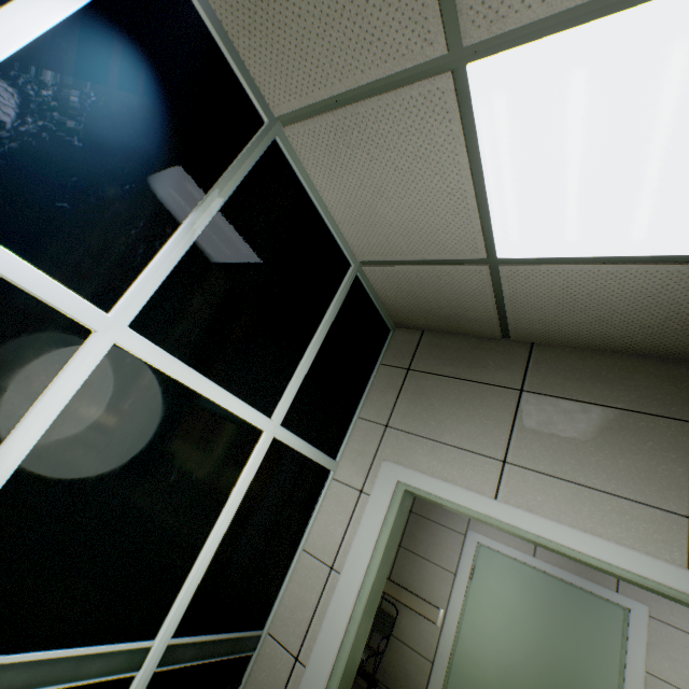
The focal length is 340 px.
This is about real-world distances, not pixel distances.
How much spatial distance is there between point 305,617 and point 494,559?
332 cm

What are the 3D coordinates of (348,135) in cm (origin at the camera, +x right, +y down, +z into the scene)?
(2, -99, 163)

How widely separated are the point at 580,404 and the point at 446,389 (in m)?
0.81

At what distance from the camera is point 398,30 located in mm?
1208

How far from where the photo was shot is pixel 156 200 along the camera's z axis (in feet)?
4.40

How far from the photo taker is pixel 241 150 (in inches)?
63.6

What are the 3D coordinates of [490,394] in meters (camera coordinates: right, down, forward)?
(0.99, 0.34, 2.34)

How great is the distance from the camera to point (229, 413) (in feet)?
5.72

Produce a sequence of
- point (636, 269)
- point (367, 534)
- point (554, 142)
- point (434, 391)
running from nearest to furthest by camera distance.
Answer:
1. point (554, 142)
2. point (636, 269)
3. point (367, 534)
4. point (434, 391)

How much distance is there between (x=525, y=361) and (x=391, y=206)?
4.59 ft

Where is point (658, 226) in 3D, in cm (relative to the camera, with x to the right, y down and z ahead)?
(129, -48, 141)

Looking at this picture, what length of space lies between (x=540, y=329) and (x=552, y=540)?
1228 mm

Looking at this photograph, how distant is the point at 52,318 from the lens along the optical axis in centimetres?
113

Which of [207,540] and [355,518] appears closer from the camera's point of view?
[207,540]

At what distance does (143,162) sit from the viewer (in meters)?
1.29

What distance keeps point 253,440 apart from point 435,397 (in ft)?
4.34

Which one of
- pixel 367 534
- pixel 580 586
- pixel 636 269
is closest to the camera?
pixel 636 269

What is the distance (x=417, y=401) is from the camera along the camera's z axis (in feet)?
8.39

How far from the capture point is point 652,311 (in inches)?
70.0

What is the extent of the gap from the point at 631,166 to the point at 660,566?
5.66 feet

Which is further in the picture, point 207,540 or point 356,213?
point 356,213

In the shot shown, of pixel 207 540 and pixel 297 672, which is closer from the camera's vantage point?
pixel 207 540

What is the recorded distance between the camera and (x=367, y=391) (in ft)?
9.10
